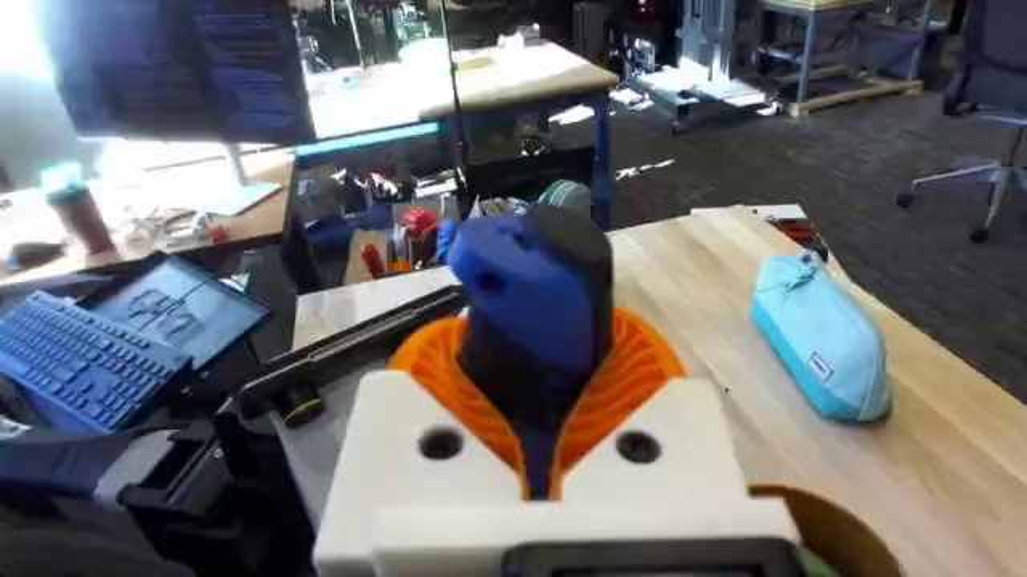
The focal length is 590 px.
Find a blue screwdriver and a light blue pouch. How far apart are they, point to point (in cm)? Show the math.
Blue screwdriver: at (530, 297), depth ≈ 13.9 cm
Light blue pouch: at (824, 340), depth ≈ 62.5 cm
Gap across the image ≈ 32.7 cm
Depth gap = 62.5 - 13.9 = 48.6 cm
Straight-line distance = √(gap across the image² + depth gap²) = √(32.7² + 48.6²) = 58.6 cm
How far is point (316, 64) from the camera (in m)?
3.044
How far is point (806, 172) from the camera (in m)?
2.960
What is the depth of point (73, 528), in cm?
39.6
